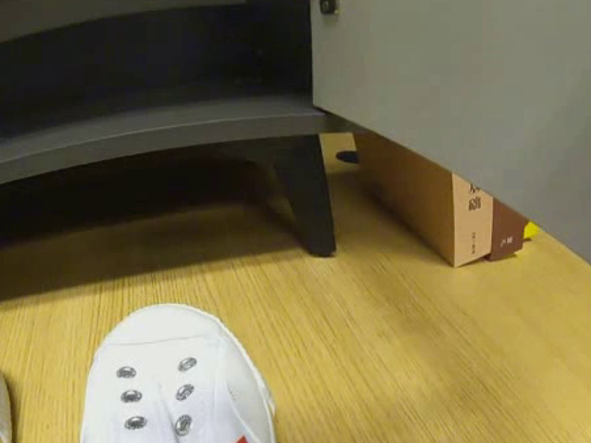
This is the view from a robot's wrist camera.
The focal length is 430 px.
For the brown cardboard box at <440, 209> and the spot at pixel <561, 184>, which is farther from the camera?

That's the brown cardboard box at <440, 209>.

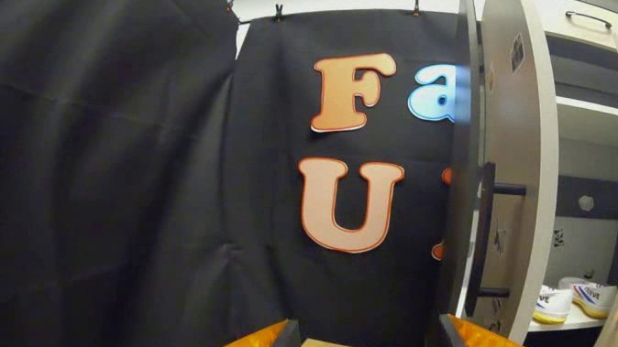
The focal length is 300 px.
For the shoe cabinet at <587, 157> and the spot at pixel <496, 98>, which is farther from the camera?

That's the shoe cabinet at <587, 157>.

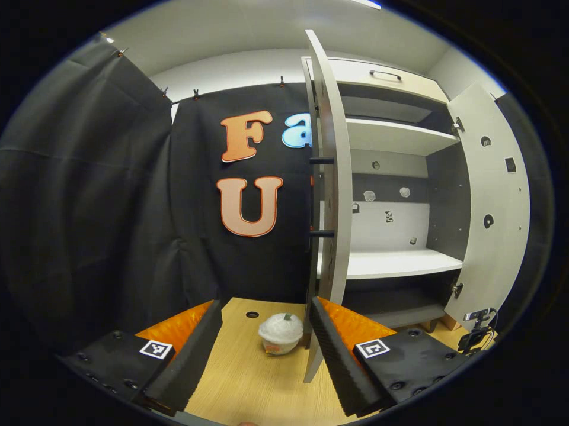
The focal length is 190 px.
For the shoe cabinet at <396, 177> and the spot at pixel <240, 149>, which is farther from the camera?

That's the spot at pixel <240, 149>.

